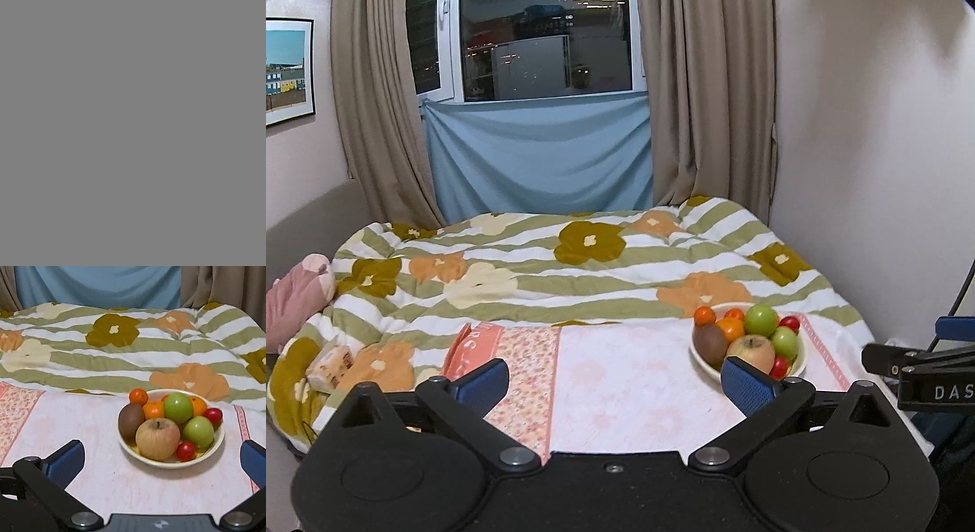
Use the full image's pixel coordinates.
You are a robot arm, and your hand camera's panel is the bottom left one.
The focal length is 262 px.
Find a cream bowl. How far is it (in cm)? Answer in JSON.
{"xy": [218, 443], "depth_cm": 43.3}
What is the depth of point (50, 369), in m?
0.984
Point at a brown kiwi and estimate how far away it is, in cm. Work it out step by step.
Location: (131, 420)
Edges: (122, 437), (138, 404)
Span in pixels = sqrt((138 - 122)^2 + (437 - 404)^2) = 37 px
Physical span ≈ 6.6 cm
Depth = focal length * physical span / span in pixels = 262 * 6.6 / 37 = 46.7 cm
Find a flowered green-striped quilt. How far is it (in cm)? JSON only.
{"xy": [122, 348], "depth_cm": 107.7}
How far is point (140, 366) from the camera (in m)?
1.012
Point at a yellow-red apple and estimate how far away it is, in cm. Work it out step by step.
Location: (157, 439)
Edges: (136, 430), (178, 447)
Span in pixels = sqrt((178 - 136)^2 + (447 - 430)^2) = 45 px
Physical span ≈ 7.2 cm
Depth = focal length * physical span / span in pixels = 262 * 7.2 / 45 = 41.9 cm
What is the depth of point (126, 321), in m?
1.195
